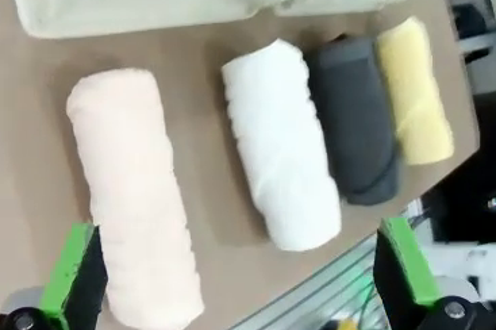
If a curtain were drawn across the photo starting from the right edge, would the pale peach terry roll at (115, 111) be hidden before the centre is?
no
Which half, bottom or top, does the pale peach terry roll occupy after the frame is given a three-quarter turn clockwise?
bottom
